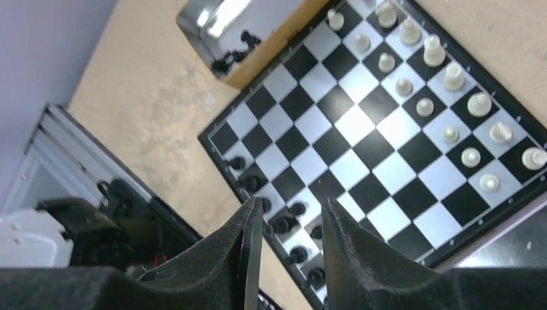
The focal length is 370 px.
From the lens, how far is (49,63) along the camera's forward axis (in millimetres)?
584

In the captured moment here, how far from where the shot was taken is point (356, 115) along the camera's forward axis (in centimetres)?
38.0

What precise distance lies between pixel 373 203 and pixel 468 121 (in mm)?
118

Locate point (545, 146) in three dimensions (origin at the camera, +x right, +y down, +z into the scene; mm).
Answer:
(236, -7, 304)

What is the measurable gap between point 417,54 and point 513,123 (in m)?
0.108

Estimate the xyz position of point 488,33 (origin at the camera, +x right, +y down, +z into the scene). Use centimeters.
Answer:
(20.7, -11.7, 34.4)

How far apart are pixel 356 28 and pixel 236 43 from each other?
6.09 inches

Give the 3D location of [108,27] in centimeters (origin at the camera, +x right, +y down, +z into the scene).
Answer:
(-24.8, -19.2, 57.5)

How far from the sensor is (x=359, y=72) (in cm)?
38.1

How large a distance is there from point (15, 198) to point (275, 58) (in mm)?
522

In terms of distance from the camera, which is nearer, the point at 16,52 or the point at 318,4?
the point at 318,4

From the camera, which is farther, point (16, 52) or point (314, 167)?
point (16, 52)

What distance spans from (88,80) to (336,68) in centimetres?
40.1

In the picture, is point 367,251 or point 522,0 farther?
point 522,0

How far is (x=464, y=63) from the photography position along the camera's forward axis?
33.8cm

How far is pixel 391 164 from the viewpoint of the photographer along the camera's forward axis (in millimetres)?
361

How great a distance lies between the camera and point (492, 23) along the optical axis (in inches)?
13.52

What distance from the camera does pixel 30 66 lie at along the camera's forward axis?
0.565m

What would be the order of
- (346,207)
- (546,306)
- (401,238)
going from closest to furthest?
(546,306)
(401,238)
(346,207)

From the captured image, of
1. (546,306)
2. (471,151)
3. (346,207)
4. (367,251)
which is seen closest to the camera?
(546,306)

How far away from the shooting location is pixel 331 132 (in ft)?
1.281

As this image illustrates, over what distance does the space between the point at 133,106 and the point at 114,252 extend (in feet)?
0.737

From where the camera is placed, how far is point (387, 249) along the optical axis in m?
0.089
